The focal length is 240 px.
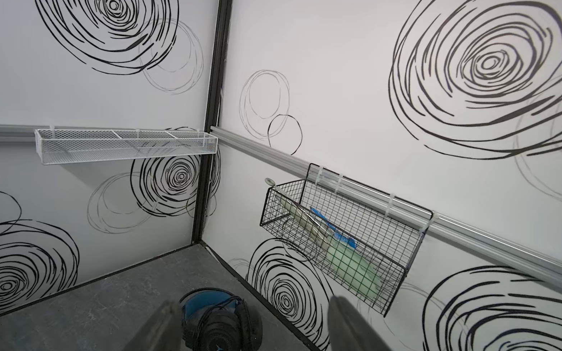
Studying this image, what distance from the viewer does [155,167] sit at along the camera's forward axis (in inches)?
29.15

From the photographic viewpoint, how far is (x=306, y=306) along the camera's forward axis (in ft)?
2.30

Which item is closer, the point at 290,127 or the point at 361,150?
the point at 361,150

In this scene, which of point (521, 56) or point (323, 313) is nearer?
point (521, 56)

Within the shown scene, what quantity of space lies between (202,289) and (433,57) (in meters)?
0.75

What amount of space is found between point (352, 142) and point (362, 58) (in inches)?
6.65

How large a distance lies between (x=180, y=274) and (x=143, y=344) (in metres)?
0.78

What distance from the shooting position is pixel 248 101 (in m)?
0.76

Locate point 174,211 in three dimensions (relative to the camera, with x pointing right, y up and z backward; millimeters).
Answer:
(-395, -126, -852)

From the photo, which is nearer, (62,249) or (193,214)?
(62,249)

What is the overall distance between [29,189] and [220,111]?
0.56m

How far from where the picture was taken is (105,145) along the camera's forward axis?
554mm

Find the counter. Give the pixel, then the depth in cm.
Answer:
[46,330], 48.4 cm

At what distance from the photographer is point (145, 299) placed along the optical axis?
62.4 cm

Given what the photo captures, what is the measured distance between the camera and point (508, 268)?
449mm

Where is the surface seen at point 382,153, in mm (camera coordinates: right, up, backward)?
(211, 45, -540)

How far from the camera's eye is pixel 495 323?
46.8 cm

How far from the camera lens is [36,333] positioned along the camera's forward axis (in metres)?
0.47
